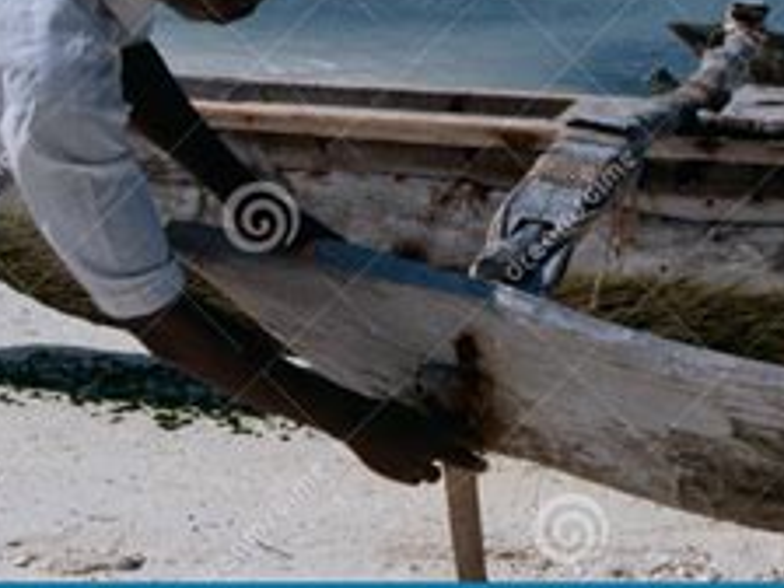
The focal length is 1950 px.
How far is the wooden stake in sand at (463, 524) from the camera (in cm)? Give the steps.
Opposite edges: (458, 468), (472, 583)
Physical size ≈ 20.3 cm
Size in pixels = √((472 − 458)² + (583 − 468)²) = 116 px
Distance from the camera = focal length × physical size / size in pixels = 1950 × 20.3 / 116 = 341.2 cm
